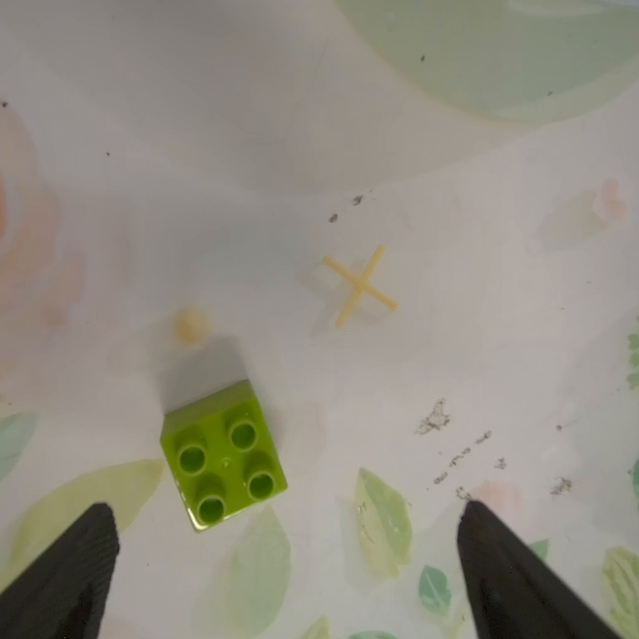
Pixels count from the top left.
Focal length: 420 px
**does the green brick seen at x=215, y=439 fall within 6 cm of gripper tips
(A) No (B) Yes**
B

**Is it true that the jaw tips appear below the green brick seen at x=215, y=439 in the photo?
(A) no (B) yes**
B

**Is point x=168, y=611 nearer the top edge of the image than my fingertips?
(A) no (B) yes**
A

